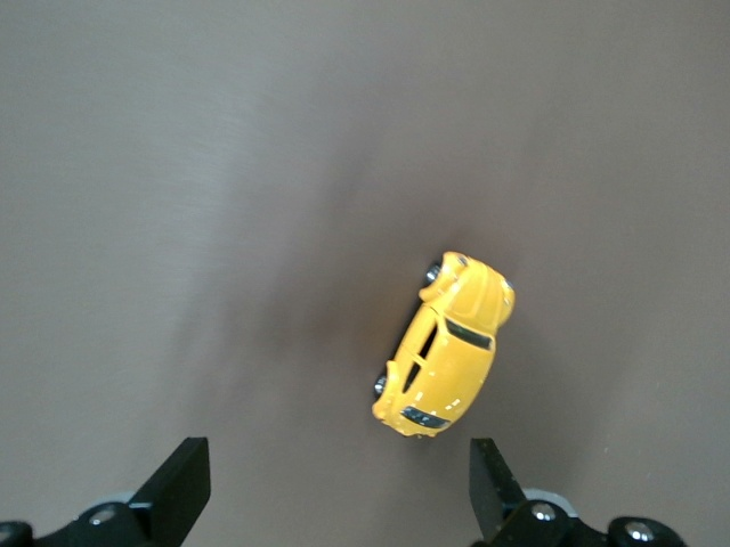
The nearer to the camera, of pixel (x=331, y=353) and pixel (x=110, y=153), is pixel (x=110, y=153).
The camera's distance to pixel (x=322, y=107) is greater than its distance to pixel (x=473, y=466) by 7.9 centimeters.
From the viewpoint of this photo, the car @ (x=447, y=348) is 22.1 centimeters away.
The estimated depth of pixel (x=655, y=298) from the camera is 27.9 centimeters.
